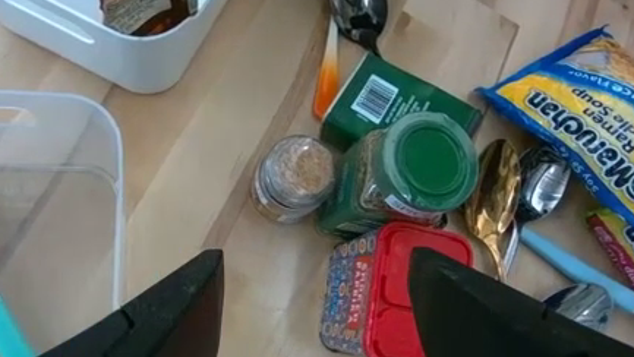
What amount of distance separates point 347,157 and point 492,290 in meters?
0.166

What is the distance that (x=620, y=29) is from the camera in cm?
40.7

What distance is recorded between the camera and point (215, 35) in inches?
12.22

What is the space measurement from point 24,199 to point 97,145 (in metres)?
0.050

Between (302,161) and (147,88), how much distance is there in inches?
4.36

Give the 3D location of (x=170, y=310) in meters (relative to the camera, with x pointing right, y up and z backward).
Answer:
(-0.023, -0.021, -0.072)

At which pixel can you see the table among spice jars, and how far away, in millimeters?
(426, 173), 203 millimeters

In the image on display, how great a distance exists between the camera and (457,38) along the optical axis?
0.361 metres

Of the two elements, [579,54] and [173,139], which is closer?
[173,139]

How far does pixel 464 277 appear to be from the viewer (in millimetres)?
90

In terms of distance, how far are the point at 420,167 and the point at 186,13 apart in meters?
0.156

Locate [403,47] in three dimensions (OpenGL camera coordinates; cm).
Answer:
(6.1, 9.3, -34.6)

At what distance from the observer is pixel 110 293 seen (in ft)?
0.831

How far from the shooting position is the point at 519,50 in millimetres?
373

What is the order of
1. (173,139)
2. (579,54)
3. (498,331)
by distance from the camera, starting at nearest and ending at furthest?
1. (498,331)
2. (173,139)
3. (579,54)

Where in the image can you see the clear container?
(82, 136)

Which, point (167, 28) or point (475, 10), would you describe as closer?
point (167, 28)

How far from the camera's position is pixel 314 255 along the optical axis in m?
0.290

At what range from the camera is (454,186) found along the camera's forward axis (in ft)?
0.672
